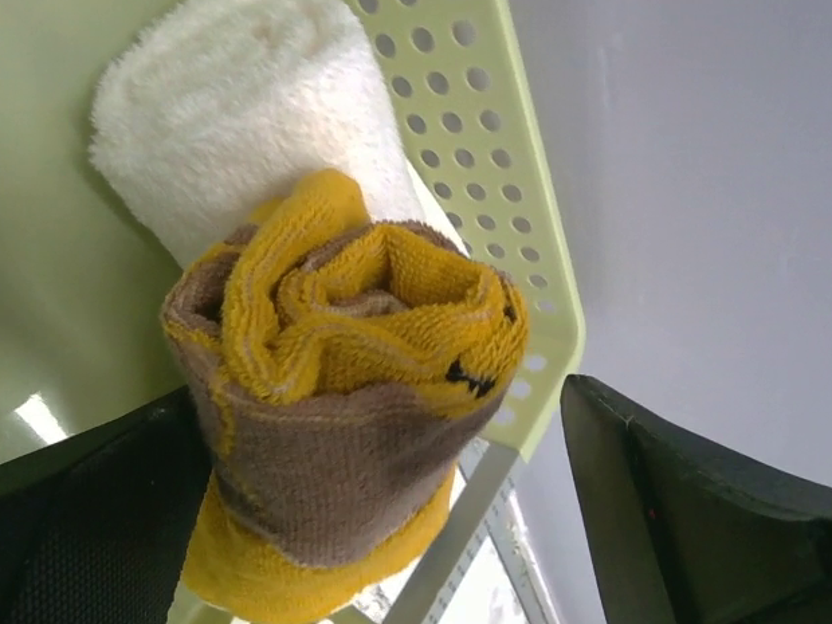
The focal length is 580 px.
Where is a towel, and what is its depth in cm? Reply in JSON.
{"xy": [243, 102], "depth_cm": 12.6}
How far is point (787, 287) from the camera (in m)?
0.189
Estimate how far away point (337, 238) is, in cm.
11.3
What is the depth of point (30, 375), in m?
0.161
